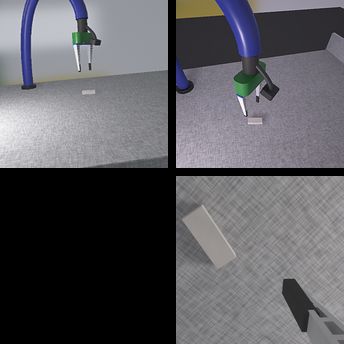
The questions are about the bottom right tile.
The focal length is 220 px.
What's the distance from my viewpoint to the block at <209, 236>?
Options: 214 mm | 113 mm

214 mm

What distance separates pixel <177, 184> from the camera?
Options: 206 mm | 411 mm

206 mm

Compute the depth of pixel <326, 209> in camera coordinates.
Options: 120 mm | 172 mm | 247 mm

247 mm

